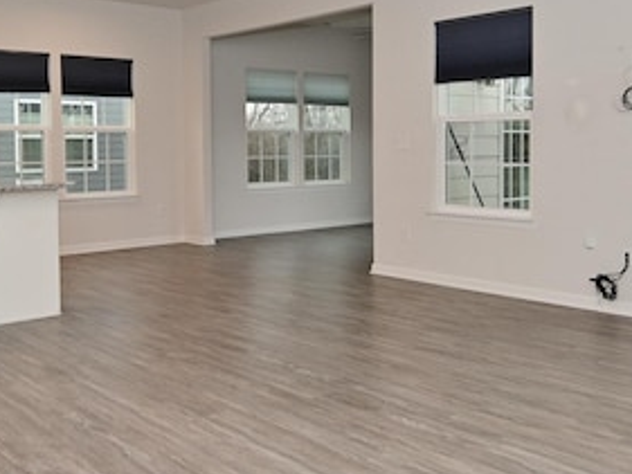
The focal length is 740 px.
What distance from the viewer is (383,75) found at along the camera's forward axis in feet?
22.1

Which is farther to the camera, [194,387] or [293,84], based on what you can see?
[293,84]

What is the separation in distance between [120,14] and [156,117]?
1.29m

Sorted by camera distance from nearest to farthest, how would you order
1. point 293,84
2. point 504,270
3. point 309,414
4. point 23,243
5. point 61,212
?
point 309,414, point 23,243, point 504,270, point 61,212, point 293,84

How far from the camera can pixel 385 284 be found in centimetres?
654

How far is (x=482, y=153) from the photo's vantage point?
20.9 feet

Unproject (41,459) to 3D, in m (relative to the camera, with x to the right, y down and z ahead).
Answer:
(-1.08, 0.86, 2.90)

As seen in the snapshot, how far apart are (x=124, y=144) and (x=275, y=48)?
8.19 feet

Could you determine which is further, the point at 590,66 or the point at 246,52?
the point at 246,52

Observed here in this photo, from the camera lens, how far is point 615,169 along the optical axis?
537 centimetres

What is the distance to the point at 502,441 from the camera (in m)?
3.18

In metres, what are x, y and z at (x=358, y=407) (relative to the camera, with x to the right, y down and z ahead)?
(0.19, 0.78, 3.54)

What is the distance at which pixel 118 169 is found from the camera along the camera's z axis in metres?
8.63

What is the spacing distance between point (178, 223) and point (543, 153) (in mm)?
4925

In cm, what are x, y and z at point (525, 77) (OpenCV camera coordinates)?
(163, -126, 589)

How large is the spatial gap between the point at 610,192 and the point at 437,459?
313cm

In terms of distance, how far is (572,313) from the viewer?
5.49 metres

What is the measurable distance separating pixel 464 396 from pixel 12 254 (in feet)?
10.4

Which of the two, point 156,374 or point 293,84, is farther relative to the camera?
point 293,84

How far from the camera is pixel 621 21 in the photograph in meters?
5.21

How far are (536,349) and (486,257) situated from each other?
173 cm

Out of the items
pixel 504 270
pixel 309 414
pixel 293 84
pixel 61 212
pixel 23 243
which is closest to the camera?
pixel 309 414

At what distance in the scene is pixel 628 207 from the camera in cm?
533
